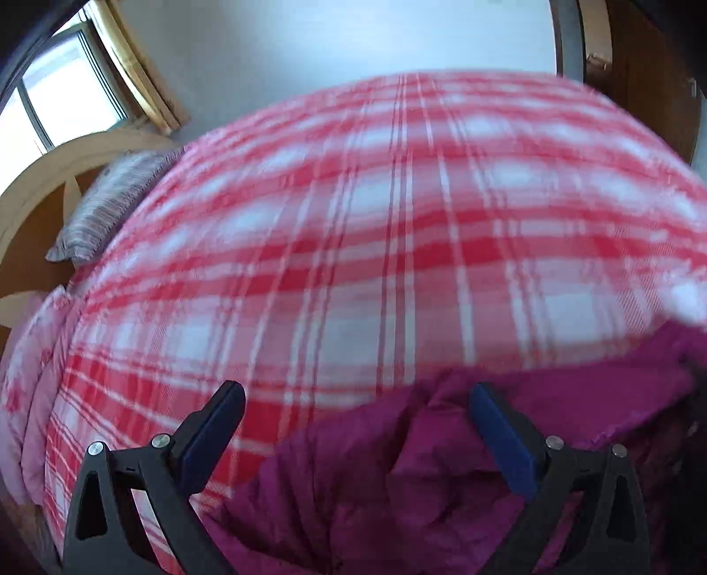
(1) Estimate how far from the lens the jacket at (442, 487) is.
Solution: 0.101 meters
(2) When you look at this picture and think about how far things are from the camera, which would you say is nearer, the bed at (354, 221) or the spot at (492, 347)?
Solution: the spot at (492, 347)
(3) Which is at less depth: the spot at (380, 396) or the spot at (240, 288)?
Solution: the spot at (380, 396)
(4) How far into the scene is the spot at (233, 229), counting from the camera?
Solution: 0.317 meters
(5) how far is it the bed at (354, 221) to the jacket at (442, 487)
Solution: 0.231 meters
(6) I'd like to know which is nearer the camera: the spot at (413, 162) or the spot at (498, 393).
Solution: the spot at (498, 393)
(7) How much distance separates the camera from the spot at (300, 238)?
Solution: 0.267 meters
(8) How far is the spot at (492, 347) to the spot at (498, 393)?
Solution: 0.073 meters
